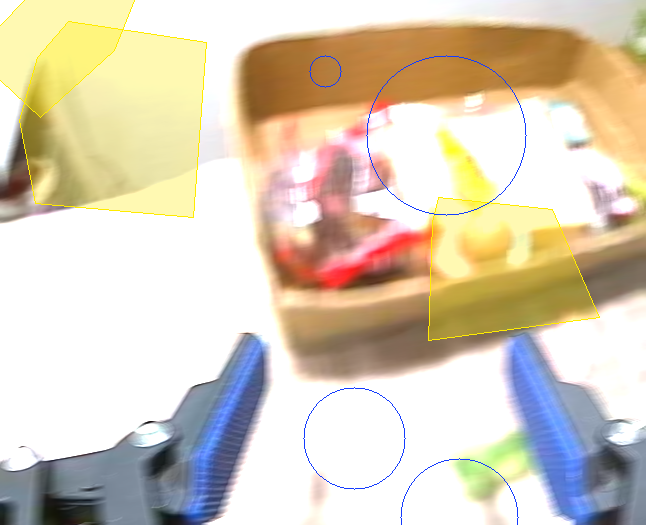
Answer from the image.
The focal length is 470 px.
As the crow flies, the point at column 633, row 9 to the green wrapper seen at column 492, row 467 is 94.3 centimeters.
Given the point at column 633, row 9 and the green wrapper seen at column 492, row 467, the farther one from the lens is the point at column 633, row 9.
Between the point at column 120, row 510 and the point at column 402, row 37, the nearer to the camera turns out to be the point at column 120, row 510.
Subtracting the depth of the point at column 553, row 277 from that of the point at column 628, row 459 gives -16.1 centimeters.
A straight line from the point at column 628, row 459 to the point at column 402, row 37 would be 27.4 centimeters long.
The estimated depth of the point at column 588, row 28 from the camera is 73.2 centimeters.
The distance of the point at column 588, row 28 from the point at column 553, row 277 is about 79.0 centimeters.
